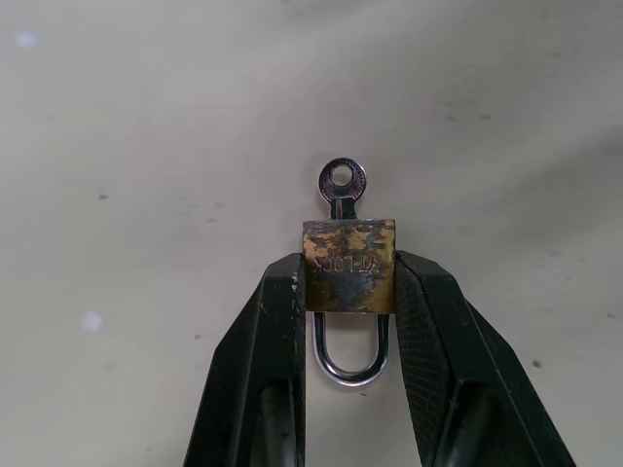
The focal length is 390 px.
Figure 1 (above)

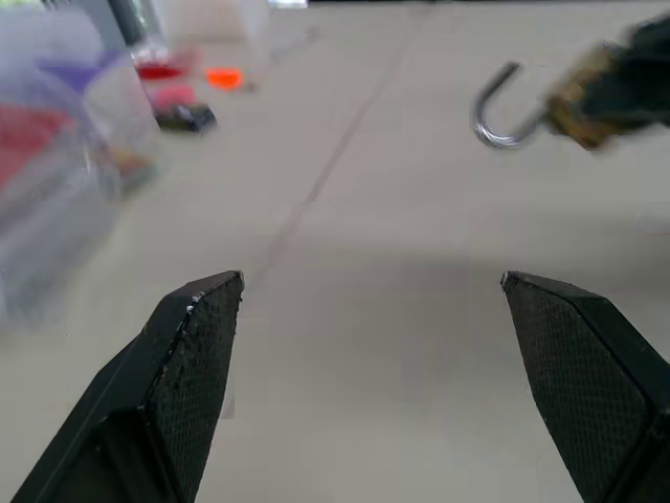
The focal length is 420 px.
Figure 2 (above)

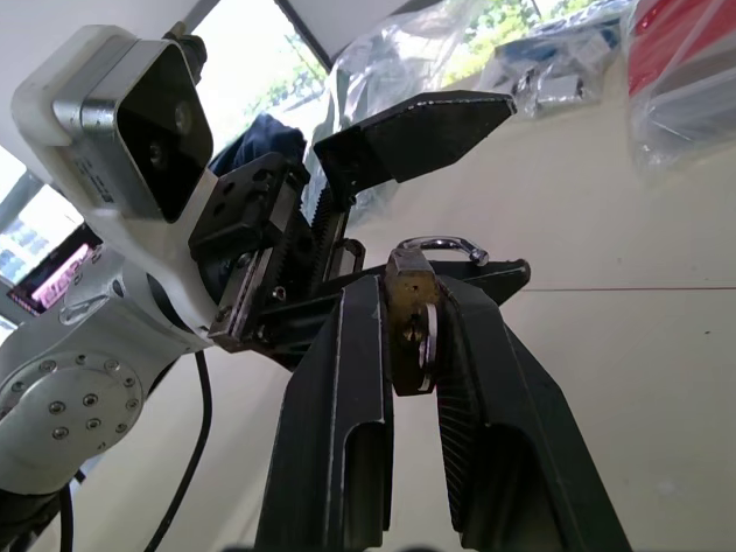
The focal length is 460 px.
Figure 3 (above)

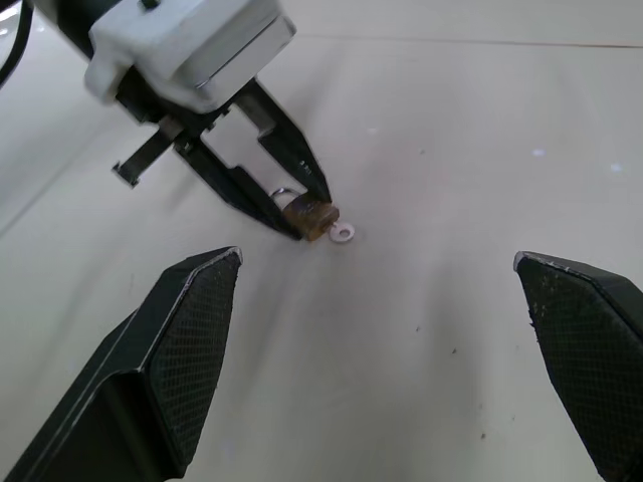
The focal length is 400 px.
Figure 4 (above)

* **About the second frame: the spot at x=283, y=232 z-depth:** 0.253 m.
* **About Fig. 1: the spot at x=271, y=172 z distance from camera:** 0.113 m.
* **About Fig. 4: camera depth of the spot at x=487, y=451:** 0.127 m.
